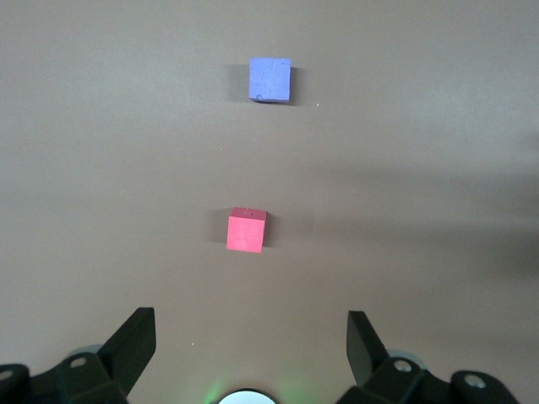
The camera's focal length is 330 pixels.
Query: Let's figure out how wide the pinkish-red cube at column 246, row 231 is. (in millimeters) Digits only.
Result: 65
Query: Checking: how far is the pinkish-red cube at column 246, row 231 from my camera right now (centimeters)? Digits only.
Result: 55.0
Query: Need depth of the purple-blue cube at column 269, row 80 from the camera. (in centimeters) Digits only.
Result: 48.8
